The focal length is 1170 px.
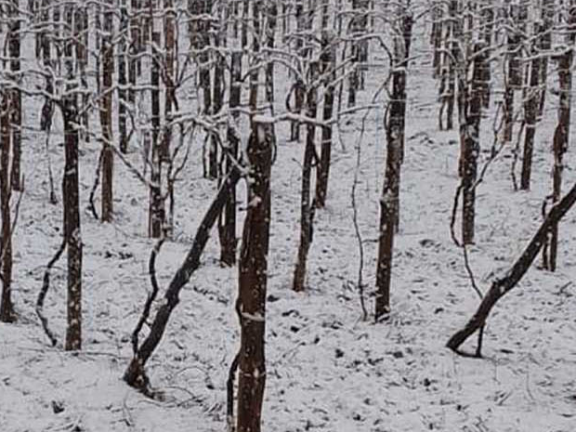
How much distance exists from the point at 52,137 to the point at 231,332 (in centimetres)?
552

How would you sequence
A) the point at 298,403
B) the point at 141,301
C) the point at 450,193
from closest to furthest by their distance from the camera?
the point at 298,403 → the point at 141,301 → the point at 450,193

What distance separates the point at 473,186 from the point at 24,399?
3642mm

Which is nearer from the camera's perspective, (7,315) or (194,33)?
(7,315)

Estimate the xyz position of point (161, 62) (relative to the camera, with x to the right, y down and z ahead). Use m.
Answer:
(-0.95, -1.14, 8.69)

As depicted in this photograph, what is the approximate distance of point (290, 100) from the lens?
1007 centimetres

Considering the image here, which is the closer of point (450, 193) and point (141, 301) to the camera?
point (141, 301)

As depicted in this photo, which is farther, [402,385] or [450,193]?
[450,193]

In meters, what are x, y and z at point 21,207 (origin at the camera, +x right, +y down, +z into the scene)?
(-2.07, -0.07, 8.95)

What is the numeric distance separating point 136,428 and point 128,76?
21.2ft

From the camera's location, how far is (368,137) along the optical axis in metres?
11.7

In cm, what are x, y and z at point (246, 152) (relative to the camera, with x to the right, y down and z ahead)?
(-18, -26, 489)

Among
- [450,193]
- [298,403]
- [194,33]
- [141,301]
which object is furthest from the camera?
[194,33]

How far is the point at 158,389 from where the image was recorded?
18.8 ft

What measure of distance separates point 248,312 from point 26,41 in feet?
40.2

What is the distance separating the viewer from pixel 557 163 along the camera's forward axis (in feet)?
28.0

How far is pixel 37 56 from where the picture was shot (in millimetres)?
12505

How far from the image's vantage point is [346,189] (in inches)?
380

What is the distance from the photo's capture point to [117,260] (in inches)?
305

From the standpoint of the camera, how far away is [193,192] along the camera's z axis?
31.3 ft

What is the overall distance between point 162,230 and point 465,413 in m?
1.73

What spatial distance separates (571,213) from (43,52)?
5.74 metres

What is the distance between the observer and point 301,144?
11.0 m
